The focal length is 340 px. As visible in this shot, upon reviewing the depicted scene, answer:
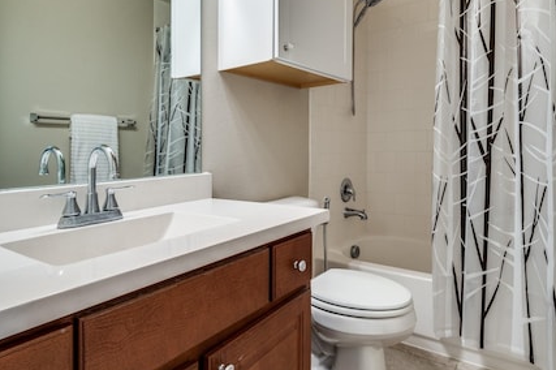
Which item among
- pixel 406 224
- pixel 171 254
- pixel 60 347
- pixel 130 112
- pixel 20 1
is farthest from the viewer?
pixel 406 224

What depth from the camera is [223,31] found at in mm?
1319

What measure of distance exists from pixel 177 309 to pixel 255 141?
995mm

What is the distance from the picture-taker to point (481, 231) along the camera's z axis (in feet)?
4.66

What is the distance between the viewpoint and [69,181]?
1017 millimetres

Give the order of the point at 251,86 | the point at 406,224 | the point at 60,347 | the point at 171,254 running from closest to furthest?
the point at 60,347
the point at 171,254
the point at 251,86
the point at 406,224

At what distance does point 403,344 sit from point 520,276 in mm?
720

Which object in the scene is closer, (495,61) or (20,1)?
(20,1)

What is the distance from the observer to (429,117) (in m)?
2.17

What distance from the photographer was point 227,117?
55.7 inches

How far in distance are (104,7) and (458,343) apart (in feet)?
6.50

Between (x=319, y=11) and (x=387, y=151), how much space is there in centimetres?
127

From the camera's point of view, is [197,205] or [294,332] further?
[197,205]

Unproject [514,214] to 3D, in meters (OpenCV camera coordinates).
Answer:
(0.97, 0.12, 1.33)

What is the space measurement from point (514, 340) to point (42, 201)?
5.76 ft

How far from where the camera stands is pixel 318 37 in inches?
53.6

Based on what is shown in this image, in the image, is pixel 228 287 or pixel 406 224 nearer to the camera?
pixel 228 287

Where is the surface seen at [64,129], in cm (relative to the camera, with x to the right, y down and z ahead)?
(-58, -16, 100)

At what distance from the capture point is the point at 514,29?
4.28 ft

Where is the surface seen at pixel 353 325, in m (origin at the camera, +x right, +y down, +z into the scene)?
(0.28, 0.50, 1.26)

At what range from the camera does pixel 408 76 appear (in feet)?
7.32

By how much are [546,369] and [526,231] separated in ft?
1.75

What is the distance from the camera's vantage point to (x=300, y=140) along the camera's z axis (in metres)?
1.78
